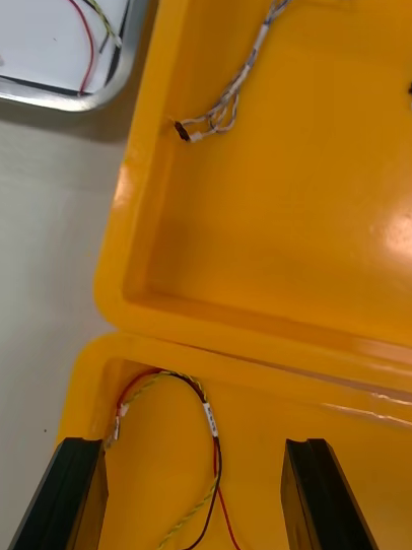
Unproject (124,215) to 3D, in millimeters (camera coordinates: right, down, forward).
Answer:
(-45, -33, 217)

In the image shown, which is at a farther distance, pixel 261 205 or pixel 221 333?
pixel 261 205

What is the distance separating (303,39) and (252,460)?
0.30 meters

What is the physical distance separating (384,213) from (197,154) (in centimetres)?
14.1

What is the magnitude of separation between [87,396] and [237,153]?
187 mm

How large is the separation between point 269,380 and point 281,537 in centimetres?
14.6

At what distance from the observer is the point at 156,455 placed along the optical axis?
0.29 metres

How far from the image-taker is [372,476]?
0.963 ft

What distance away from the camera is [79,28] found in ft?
0.90

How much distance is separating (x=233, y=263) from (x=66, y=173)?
0.14 m

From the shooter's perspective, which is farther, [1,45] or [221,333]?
[1,45]

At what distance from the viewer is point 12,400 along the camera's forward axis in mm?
280

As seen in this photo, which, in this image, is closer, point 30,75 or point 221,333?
point 221,333

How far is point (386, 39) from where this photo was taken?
285mm

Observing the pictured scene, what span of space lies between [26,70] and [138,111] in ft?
0.40

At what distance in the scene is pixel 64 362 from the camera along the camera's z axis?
0.921 feet

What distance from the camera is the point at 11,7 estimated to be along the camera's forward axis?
0.28 metres

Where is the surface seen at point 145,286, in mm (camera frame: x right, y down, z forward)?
(-42, 8, 279)

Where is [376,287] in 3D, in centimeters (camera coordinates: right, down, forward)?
(12.2, 0.9, 29.0)

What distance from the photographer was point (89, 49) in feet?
0.90

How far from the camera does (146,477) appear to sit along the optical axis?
0.942 feet
